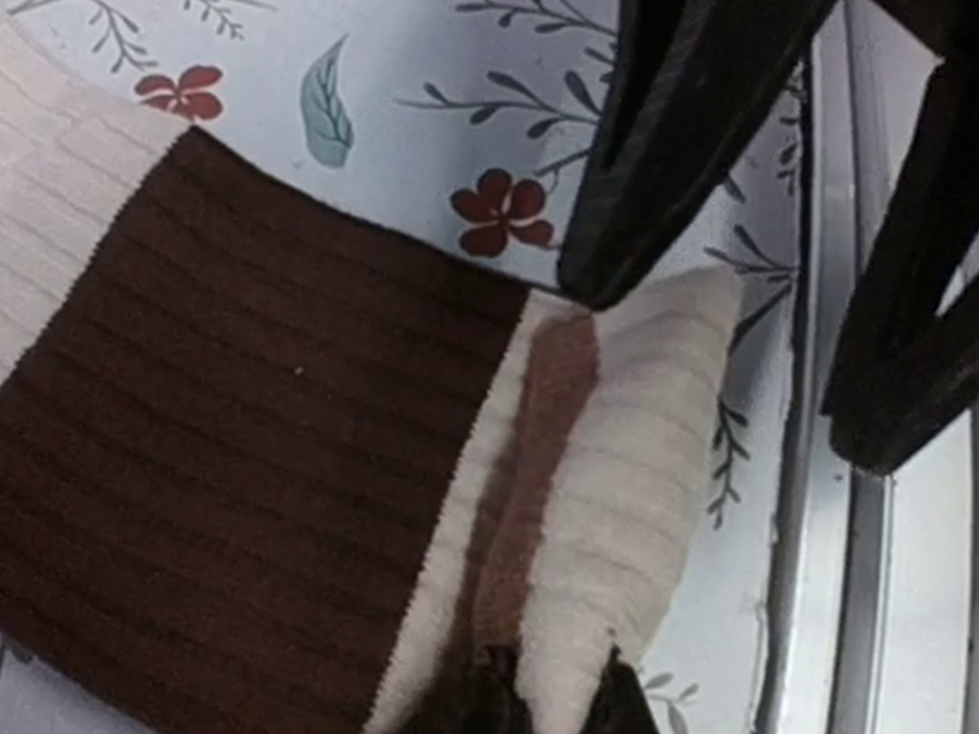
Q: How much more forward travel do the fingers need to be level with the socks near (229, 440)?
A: About 2.2 cm
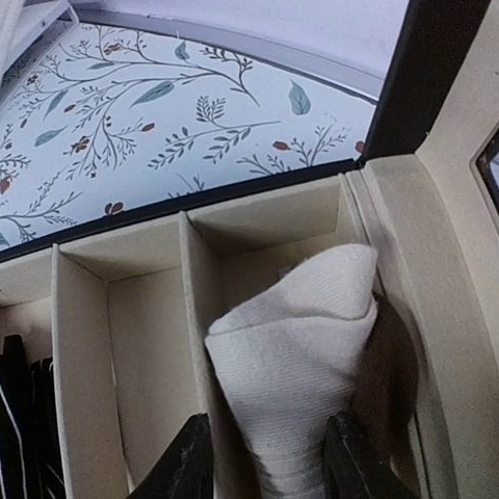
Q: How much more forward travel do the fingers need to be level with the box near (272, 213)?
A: About 6.4 cm
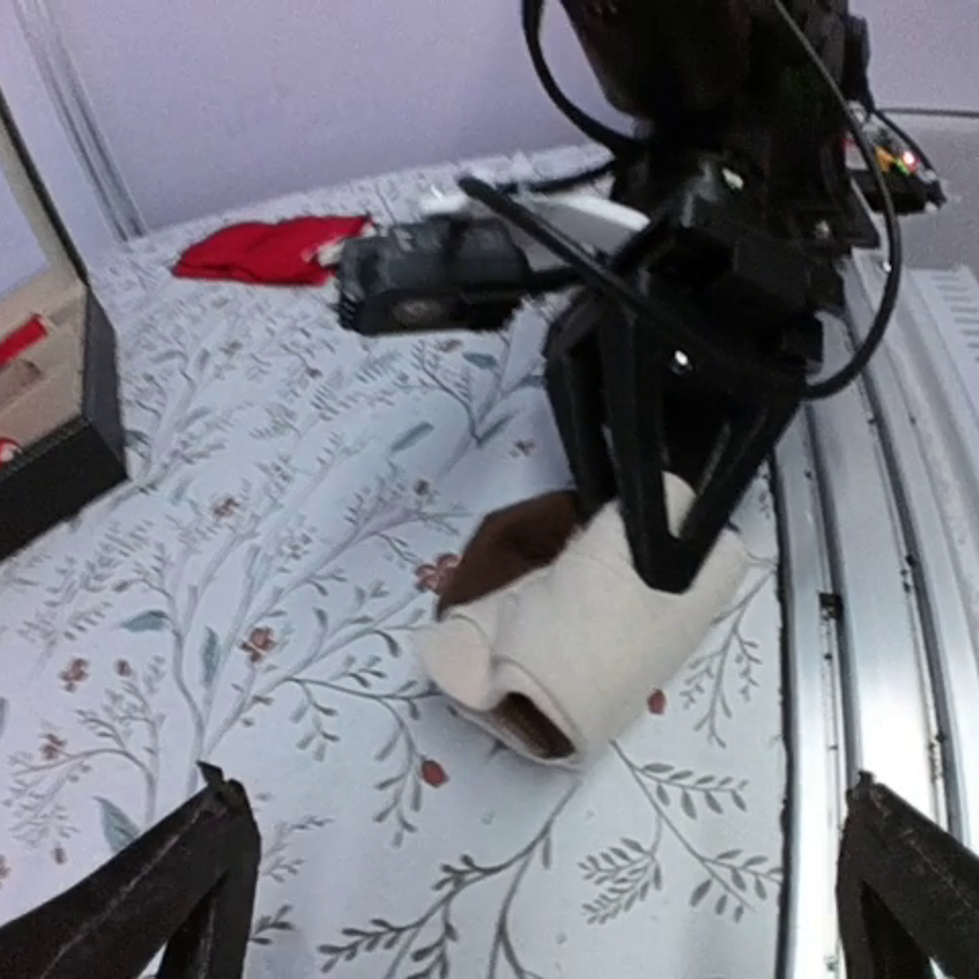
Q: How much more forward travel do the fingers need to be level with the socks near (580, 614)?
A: About 8.1 cm
